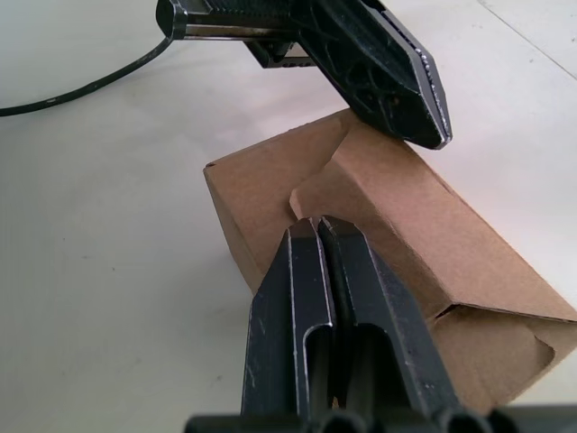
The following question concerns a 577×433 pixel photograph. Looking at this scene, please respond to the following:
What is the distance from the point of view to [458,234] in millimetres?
103

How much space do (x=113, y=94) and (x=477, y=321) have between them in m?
0.248

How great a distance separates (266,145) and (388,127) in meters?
0.043

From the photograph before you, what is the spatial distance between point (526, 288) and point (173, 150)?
186 mm

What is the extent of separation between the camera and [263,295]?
0.068 m

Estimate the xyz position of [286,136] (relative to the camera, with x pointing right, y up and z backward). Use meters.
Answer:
(-0.001, 0.028, -0.129)

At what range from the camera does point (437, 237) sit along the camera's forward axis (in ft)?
0.330

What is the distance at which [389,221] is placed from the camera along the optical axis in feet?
0.334

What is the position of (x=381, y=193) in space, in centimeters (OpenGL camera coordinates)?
(2.9, 0.6, -10.9)

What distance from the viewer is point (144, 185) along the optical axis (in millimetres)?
199

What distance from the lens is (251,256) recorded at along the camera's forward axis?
106mm

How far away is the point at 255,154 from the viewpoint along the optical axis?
0.126 m

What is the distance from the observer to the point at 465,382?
3.28 inches

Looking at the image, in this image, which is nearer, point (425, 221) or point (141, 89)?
point (425, 221)

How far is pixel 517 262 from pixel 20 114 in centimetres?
28.4

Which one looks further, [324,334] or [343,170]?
[343,170]

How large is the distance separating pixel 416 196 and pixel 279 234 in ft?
0.144

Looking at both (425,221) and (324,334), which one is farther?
(425,221)

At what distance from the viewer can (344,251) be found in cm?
8.0

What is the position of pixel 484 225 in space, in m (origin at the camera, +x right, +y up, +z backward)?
(0.059, -0.003, -0.107)

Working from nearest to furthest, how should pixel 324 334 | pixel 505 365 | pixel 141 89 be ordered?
pixel 324 334 < pixel 505 365 < pixel 141 89

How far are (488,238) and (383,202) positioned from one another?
3.2 cm

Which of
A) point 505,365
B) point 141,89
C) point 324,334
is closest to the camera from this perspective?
point 324,334
